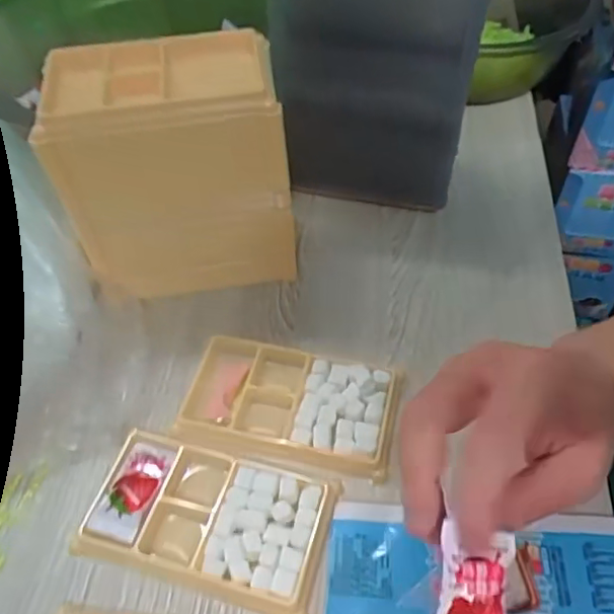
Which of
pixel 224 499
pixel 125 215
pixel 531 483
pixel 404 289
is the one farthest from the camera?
pixel 404 289

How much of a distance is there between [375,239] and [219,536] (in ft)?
0.82

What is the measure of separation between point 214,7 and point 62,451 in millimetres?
532

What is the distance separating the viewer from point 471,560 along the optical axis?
0.23m

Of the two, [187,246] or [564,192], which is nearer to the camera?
[187,246]

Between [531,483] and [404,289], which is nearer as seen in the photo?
[531,483]

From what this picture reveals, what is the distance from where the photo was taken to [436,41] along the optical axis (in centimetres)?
37.7

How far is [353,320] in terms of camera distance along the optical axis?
0.42 meters

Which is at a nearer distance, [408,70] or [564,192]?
[408,70]

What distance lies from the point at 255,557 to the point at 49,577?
0.379 feet

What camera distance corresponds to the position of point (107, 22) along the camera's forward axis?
0.67 metres

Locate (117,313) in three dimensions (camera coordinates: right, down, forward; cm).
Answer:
(-13.0, 0.5, 40.5)

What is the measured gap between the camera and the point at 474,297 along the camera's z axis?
448mm

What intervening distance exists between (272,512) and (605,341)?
197 millimetres

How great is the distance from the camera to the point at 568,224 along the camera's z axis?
760 millimetres

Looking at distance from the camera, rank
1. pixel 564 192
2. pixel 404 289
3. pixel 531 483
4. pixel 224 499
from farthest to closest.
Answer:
pixel 564 192 → pixel 404 289 → pixel 224 499 → pixel 531 483

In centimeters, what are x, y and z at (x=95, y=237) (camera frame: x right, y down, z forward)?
(-13.9, -4.6, 38.8)

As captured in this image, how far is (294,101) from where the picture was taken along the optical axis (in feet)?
1.46

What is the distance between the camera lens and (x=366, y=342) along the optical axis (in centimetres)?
40.8

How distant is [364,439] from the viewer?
354mm

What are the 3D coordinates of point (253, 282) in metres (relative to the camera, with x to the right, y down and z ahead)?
(-0.040, -0.019, 0.445)

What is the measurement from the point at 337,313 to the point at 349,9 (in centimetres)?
20.0

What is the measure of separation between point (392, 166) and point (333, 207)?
0.06 meters
